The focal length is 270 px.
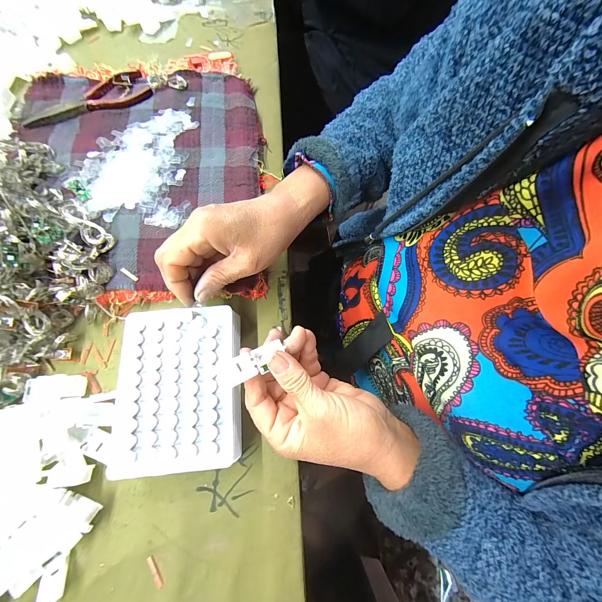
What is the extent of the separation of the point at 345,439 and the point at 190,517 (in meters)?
0.150

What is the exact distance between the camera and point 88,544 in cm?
21.0

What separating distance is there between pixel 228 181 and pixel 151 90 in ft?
0.590

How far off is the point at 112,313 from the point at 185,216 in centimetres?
12.6

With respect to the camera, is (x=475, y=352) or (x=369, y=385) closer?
(x=475, y=352)

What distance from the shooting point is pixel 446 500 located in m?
0.183

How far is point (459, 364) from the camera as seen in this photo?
215mm

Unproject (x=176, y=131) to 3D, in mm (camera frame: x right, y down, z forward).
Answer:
(-153, -210, 328)

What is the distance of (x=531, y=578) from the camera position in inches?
7.47

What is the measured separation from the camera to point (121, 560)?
8.16 inches

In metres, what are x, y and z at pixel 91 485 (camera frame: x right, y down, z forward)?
(-0.177, 0.155, 0.224)

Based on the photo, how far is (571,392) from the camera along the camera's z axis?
0.484 feet

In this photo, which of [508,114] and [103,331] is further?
[103,331]

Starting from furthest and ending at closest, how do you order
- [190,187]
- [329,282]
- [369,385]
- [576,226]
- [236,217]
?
[329,282]
[369,385]
[190,187]
[236,217]
[576,226]

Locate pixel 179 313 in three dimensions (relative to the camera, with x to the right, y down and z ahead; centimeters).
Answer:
(-11.1, 1.1, 24.1)

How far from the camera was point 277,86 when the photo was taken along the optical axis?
39.9 centimetres

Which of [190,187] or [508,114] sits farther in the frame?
[190,187]

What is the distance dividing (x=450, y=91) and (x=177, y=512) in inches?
14.56

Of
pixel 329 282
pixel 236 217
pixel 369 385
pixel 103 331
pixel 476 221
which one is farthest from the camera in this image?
pixel 329 282

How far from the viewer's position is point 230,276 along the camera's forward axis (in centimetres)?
22.4

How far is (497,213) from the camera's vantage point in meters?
0.165

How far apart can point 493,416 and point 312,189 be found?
0.231 metres

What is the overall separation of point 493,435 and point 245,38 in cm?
61.7
